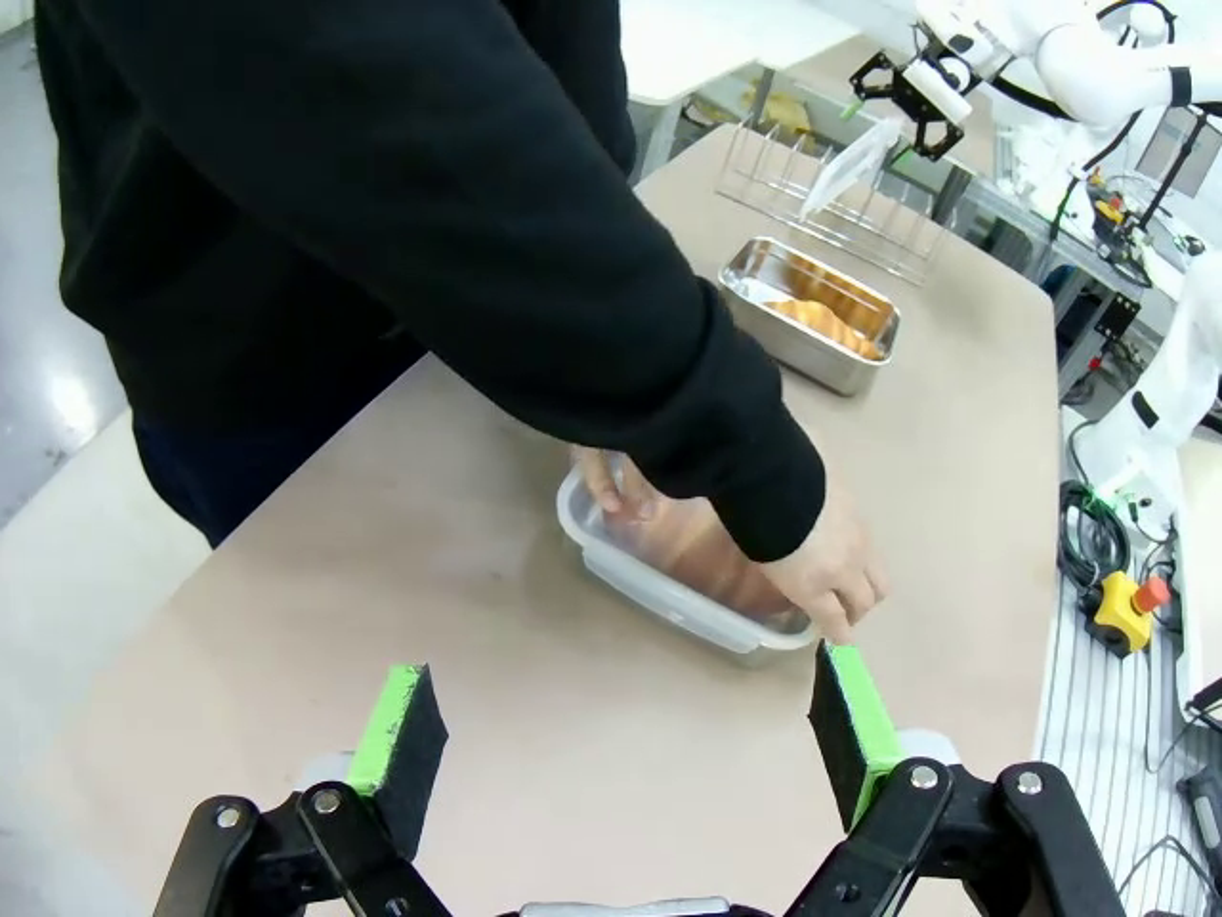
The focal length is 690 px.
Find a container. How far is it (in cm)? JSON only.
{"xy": [663, 597], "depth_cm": 42.9}
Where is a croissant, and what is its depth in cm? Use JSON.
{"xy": [812, 314], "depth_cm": 64.6}
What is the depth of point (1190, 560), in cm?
75.3
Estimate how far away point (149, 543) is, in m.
1.30
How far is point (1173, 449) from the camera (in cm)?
75.2
